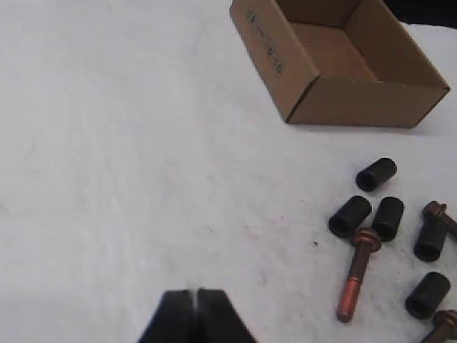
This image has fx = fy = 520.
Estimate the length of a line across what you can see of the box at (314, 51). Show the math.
Actual size: about 18.4 cm
Edges: (240, 36), (443, 79)
Size in the image = sqrt((443 - 240)^2 + (79 - 36)^2) = 208 px
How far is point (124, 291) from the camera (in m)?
0.28
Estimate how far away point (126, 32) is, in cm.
41.7
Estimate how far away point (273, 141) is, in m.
0.40
